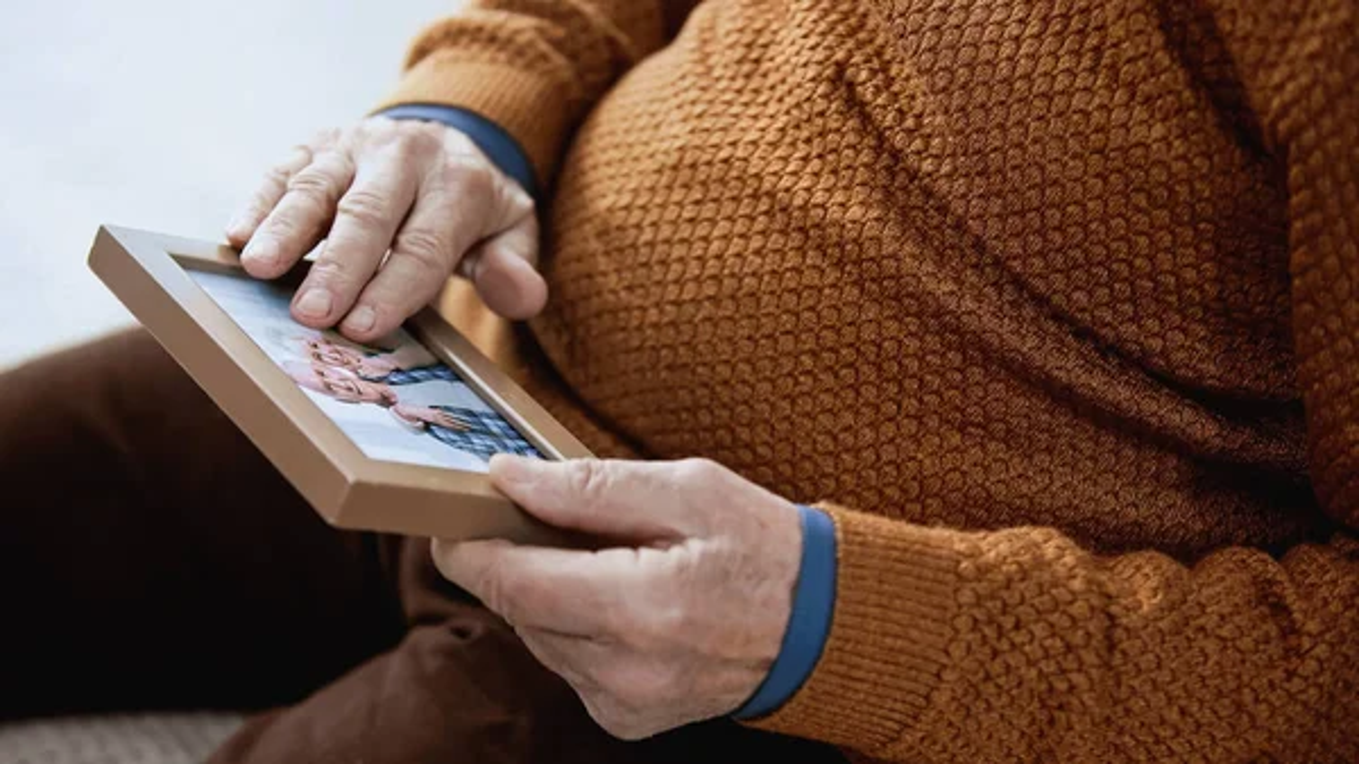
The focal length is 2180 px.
1. How long would the photograph in frame @ (343, 393) be if I held it up to a ruler?
Options: 13.0 inches | 7.5 inches
7.5 inches
